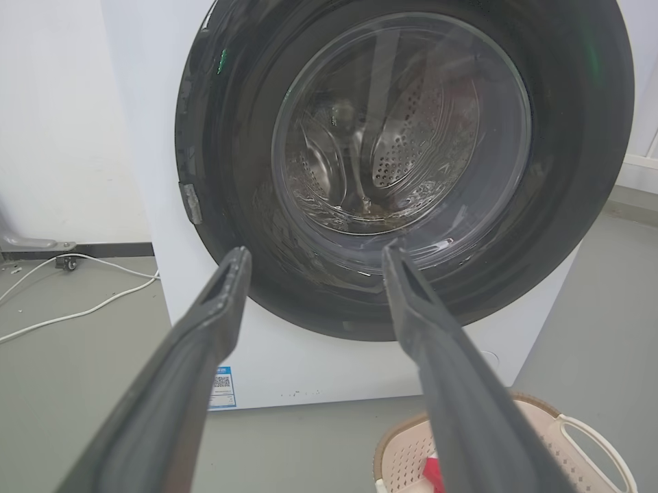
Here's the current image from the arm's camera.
depth from camera for the spot at (569, 446) roughly 488 mm
need distance the spot at (613, 324) to the spot at (281, 352) roughly 901 mm
How far into the scene is the spot at (519, 72), counting from the camera? roughly 353 mm
In three-dimensional space, how far apart are the spot at (159, 143) and the spot at (569, 446)? roughly 689 mm
What is the distance between the camera and the spot at (281, 352)? roughly 567 mm
Need the closer of the spot at (256, 346) and the spot at (159, 143) to the camera. the spot at (159, 143)
